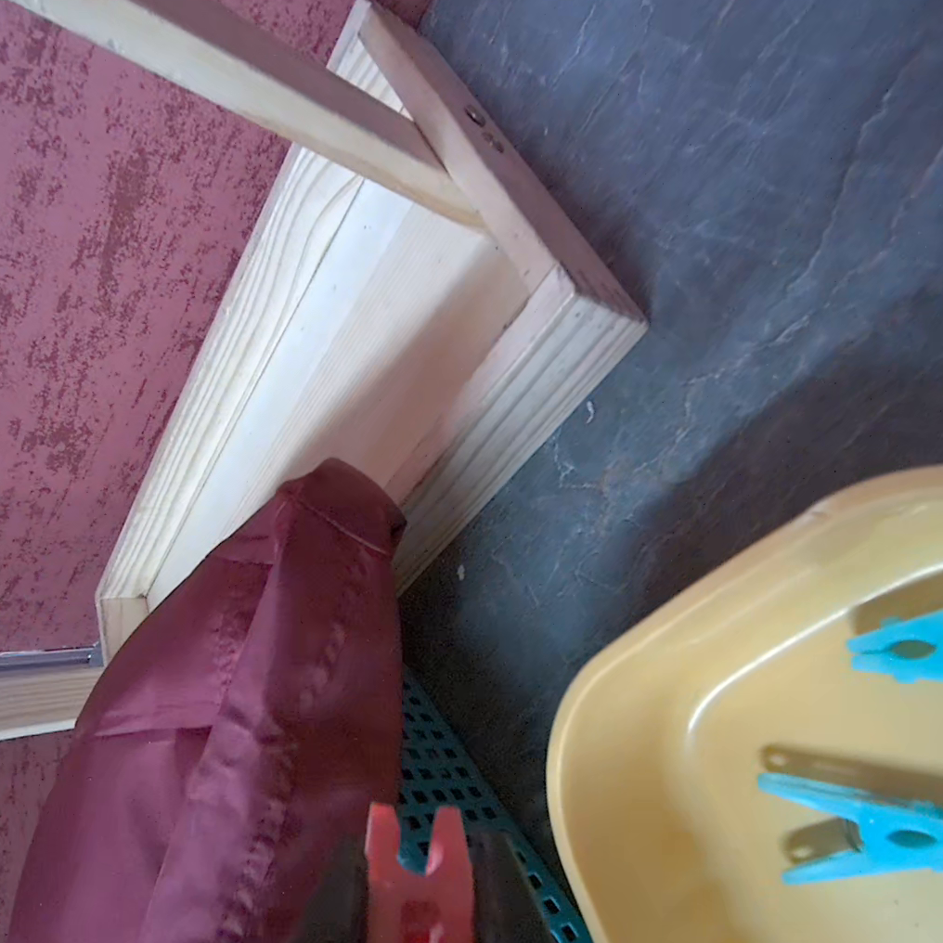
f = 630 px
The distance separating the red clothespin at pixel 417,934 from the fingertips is 2.2 cm.
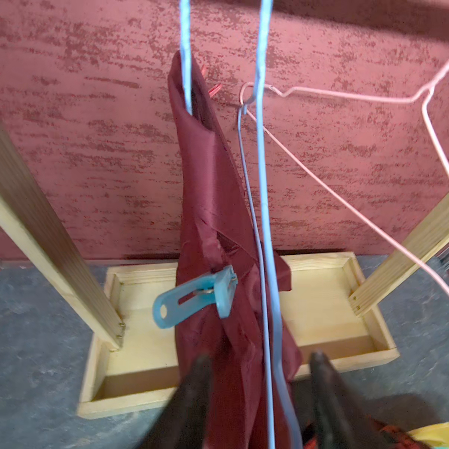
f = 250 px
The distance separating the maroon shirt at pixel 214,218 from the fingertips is 6.7 cm.
